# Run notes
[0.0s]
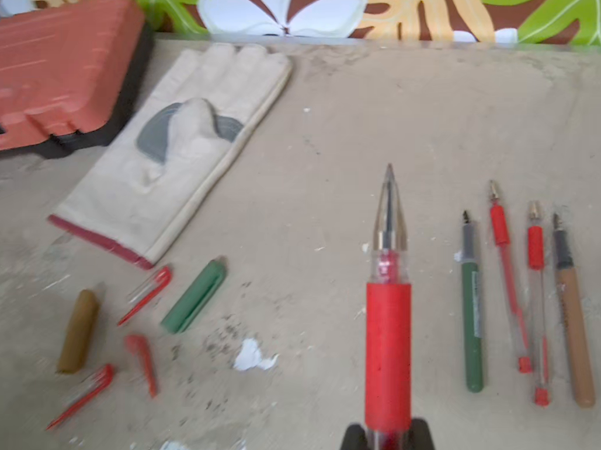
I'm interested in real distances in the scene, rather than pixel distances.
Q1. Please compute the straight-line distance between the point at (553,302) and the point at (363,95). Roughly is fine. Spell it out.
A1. Two hundred fifty-one millimetres.

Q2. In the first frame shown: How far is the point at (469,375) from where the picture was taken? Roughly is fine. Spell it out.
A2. Two hundred thirty-one millimetres.

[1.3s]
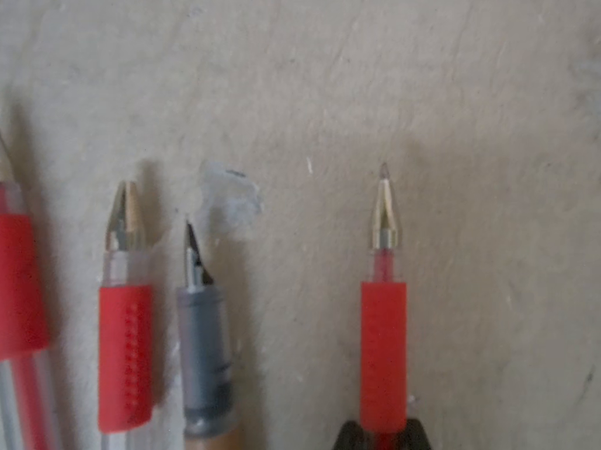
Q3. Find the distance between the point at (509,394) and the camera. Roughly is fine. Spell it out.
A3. Ninety-five millimetres.

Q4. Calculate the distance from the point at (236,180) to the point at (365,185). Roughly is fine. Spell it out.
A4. Thirty-three millimetres.

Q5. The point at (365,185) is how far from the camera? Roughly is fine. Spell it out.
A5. One hundred one millimetres.

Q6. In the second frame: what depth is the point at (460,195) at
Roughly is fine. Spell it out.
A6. Ninety-eight millimetres.

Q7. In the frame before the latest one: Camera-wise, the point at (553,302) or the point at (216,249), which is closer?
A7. The point at (553,302).

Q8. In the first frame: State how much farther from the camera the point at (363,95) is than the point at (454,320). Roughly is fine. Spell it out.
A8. One hundred thirty-four millimetres.

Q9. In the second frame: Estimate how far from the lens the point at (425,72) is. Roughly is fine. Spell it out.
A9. One hundred one millimetres.

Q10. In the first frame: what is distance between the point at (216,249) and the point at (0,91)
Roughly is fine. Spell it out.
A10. Two hundred eighty-two millimetres.

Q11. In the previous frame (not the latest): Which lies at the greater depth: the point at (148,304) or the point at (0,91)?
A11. The point at (0,91).

